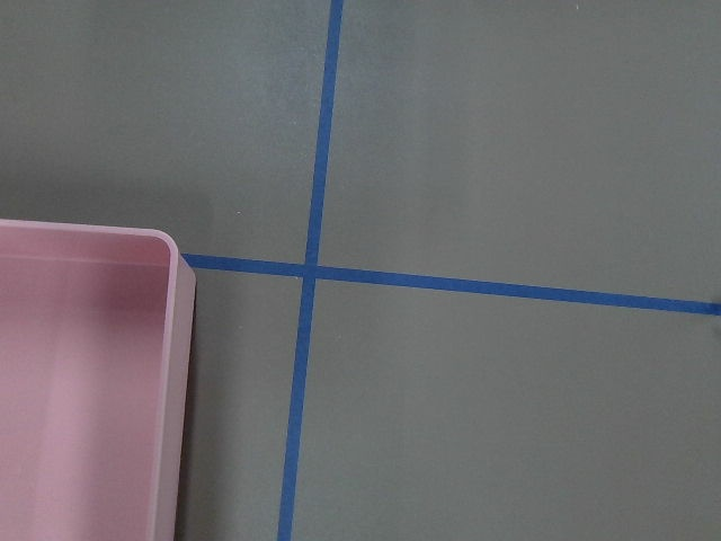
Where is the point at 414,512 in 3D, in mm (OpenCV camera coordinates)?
(40, 187, 400)

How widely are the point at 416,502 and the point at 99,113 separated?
0.388 meters

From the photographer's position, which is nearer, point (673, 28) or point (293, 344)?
point (293, 344)

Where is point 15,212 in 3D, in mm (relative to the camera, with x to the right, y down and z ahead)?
(-260, -42, 390)

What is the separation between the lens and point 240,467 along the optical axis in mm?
390

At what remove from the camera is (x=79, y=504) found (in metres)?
0.372

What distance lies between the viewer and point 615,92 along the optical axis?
17.83 inches

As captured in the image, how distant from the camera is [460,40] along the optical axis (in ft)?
1.451

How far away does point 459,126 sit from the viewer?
1.426 ft

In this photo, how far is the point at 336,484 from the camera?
396mm

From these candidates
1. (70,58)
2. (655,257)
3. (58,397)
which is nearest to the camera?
(58,397)

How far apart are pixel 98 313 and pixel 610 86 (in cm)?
45.9

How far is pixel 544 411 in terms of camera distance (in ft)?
1.374

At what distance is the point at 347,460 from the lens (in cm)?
39.9

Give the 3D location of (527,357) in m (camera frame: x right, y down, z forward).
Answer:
(0.134, 0.072, 0.422)

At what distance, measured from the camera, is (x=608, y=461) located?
0.420m

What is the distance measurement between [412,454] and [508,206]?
0.702ft

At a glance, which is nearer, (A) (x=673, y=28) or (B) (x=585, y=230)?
(B) (x=585, y=230)

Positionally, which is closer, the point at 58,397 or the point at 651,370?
the point at 58,397

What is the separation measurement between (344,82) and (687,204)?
31.3cm

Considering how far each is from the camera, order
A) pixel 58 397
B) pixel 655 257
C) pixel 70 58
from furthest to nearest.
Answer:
pixel 655 257, pixel 70 58, pixel 58 397

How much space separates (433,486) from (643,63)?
0.404 meters

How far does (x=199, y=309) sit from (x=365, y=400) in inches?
5.73
